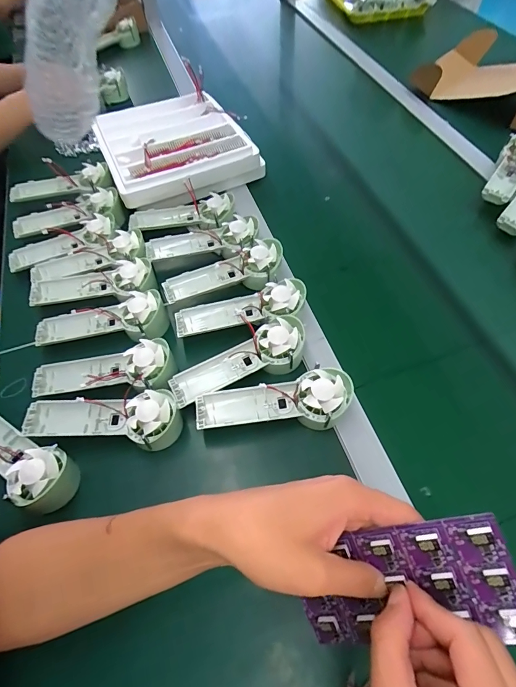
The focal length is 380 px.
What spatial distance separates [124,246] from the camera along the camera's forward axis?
58.1 centimetres

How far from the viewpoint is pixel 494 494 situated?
43.8cm

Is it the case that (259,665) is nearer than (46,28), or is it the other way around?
(46,28)

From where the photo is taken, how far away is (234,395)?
1.461 feet

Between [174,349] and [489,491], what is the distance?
43.5 centimetres

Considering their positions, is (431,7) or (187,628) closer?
(187,628)

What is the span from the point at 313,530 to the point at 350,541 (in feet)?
0.15

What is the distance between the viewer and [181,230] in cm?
60.8

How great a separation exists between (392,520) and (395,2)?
1.29 meters

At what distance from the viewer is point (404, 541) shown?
24.2 cm

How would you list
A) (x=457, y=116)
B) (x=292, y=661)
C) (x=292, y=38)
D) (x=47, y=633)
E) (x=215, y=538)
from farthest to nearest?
(x=292, y=38)
(x=457, y=116)
(x=292, y=661)
(x=47, y=633)
(x=215, y=538)

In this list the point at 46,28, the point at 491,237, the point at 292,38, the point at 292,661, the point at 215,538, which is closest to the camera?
the point at 215,538

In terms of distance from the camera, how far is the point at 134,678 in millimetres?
333

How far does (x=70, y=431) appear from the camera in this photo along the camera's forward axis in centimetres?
42.5

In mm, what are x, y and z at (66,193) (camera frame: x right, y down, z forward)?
(-351, -274, 687)

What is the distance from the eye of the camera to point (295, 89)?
1602mm

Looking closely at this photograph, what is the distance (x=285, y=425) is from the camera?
0.46 m

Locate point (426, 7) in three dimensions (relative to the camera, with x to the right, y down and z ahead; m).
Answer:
(0.449, -0.897, 1.002)

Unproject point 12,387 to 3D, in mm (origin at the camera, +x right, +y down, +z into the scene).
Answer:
(-331, 60, 506)

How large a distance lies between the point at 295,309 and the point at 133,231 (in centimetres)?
29.1

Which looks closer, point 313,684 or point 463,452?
point 313,684

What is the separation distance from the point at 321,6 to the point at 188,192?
106.5 centimetres

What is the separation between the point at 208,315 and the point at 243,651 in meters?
0.37
